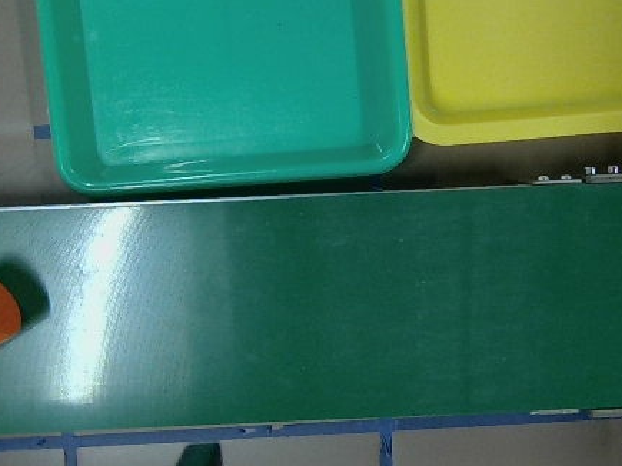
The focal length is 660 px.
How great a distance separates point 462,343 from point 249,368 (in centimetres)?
14.4

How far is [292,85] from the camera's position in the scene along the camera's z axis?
19.13 inches

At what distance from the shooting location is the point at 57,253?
1.500 ft

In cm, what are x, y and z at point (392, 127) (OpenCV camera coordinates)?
(5.8, -7.5, 46.3)

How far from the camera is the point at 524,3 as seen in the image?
46.6 centimetres

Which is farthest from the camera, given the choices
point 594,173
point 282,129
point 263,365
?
point 282,129

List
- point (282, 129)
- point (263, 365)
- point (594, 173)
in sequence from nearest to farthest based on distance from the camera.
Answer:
point (594, 173) → point (263, 365) → point (282, 129)

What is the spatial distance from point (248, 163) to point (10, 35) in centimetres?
20.0

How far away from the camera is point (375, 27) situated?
0.464 meters

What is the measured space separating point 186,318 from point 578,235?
0.871 feet

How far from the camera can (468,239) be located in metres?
0.427

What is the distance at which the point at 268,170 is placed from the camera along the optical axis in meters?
0.473

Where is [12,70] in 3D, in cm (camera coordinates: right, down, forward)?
(-22.0, -12.0, 50.8)

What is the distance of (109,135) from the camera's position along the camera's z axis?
503mm

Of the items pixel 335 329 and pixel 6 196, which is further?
pixel 6 196

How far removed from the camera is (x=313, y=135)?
0.489m

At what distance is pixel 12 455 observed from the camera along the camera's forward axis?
544 mm

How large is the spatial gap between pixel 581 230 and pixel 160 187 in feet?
0.955

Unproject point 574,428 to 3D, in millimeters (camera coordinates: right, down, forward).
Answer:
(204, 152, 502)

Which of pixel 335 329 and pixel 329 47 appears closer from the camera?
pixel 335 329

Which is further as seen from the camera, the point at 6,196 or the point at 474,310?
the point at 6,196

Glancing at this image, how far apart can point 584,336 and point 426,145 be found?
0.176m

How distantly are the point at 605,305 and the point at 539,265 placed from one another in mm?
52
